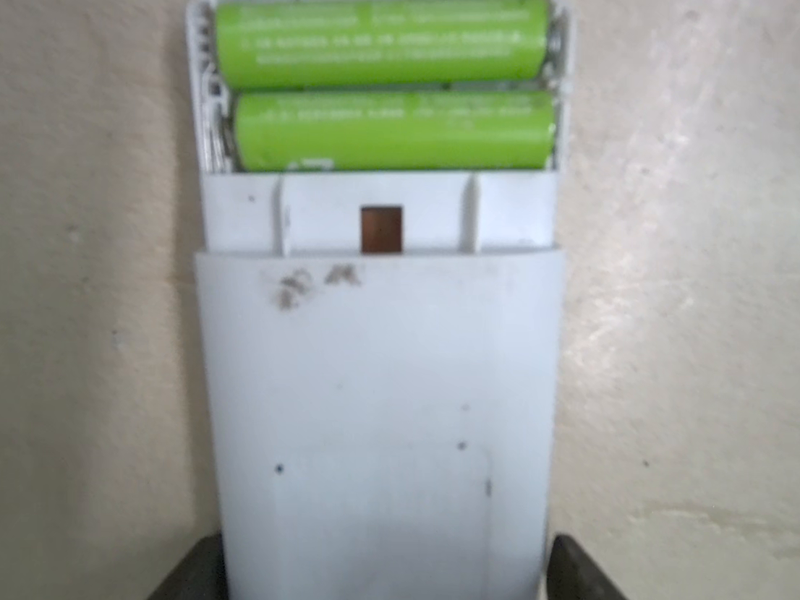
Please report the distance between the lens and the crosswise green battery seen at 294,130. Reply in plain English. About 2.5 inches.
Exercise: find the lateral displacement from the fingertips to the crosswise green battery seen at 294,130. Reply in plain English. 0.4 inches to the left to line up with the crosswise green battery seen at 294,130.
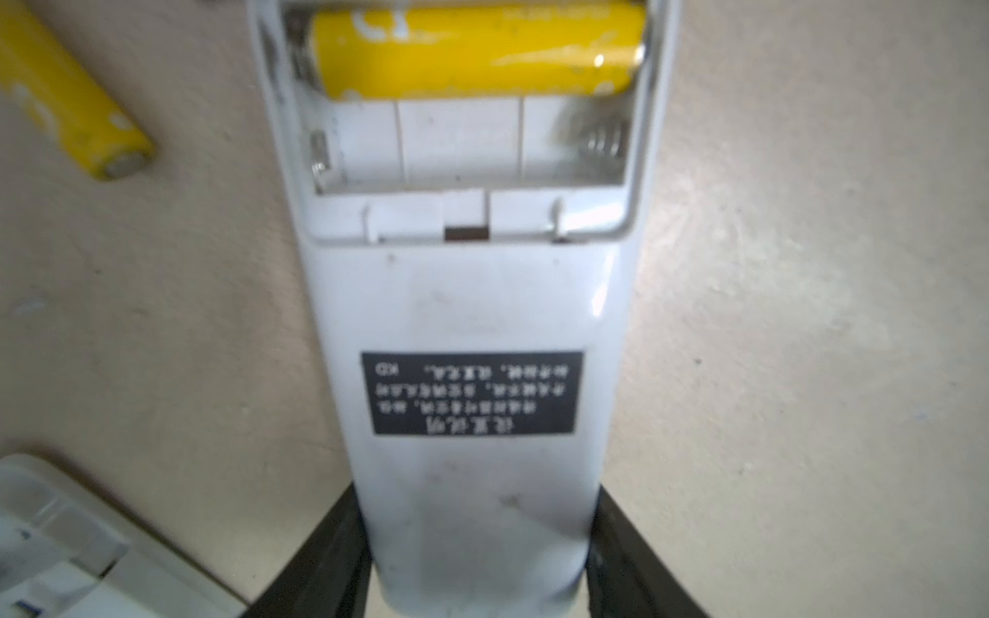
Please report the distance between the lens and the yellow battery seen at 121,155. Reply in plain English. About 2.3 inches.
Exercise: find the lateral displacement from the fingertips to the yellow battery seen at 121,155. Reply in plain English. 2.3 inches to the left to line up with the yellow battery seen at 121,155.
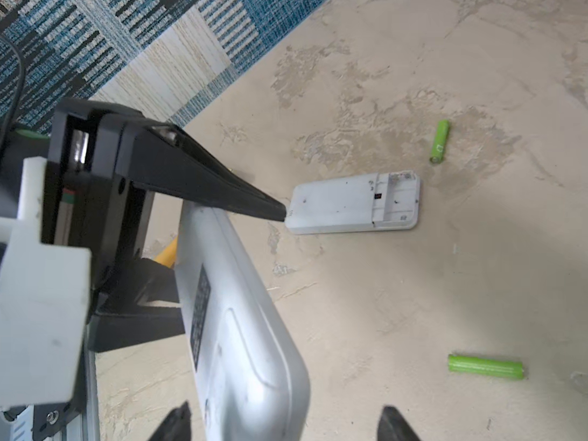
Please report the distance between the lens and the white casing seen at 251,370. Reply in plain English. About 3.7 inches.
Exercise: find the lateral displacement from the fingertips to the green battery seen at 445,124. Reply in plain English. 6.3 inches to the right to line up with the green battery seen at 445,124.
